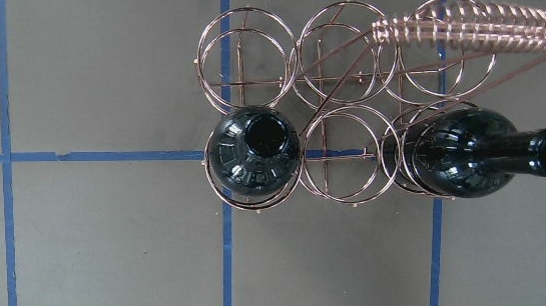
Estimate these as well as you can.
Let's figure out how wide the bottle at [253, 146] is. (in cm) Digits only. 7.1
